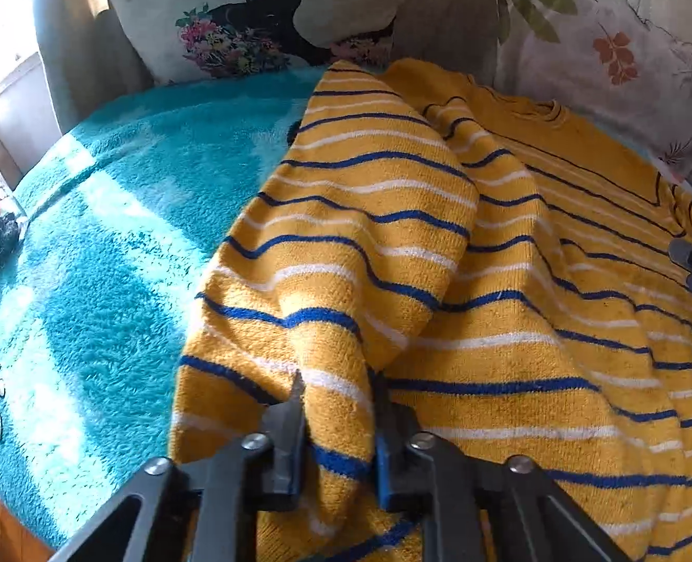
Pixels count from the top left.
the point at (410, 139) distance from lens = 183 millimetres
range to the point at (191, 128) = 256 millimetres
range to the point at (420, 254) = 139 millimetres
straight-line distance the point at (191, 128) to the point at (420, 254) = 251 millimetres
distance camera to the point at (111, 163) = 236 millimetres
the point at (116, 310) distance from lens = 148 millimetres
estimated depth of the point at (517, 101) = 311 millimetres
